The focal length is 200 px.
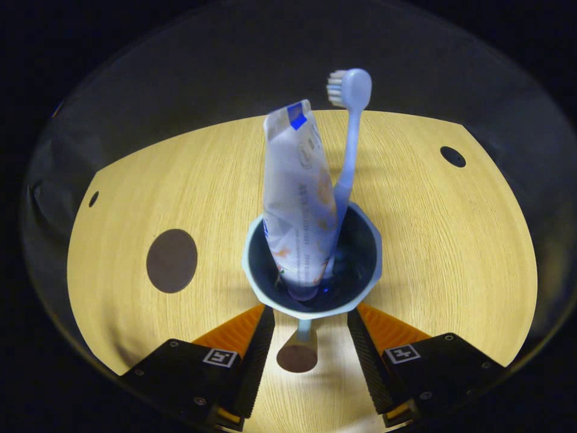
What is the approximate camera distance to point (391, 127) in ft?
1.018

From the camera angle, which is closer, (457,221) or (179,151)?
(457,221)

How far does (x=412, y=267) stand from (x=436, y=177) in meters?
0.179

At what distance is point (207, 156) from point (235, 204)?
0.163 meters

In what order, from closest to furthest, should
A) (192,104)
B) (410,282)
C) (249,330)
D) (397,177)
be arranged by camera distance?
(249,330) → (410,282) → (397,177) → (192,104)

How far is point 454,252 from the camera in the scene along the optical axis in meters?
0.183

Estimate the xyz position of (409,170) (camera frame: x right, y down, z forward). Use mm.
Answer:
(190, -85, 255)

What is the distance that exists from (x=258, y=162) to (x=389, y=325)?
1.033ft

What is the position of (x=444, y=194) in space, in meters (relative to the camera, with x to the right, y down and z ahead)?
(0.241, -0.041, 0.225)

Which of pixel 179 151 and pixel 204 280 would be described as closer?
pixel 204 280

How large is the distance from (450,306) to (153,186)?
0.576 meters

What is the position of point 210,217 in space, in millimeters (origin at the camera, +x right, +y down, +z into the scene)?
(-117, 1, 273)

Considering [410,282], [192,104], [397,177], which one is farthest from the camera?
[192,104]

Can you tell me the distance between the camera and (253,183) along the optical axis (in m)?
0.294

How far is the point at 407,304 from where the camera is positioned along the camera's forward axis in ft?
0.556

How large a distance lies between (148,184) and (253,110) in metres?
0.313

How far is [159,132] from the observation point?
1.342ft

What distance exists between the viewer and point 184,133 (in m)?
0.436

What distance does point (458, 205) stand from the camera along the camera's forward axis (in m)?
0.210

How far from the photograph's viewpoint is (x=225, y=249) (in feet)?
0.806

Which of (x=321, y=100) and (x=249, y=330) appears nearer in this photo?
(x=249, y=330)

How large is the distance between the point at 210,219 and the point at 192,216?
1.51 inches

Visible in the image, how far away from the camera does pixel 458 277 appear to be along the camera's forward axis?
0.540 feet
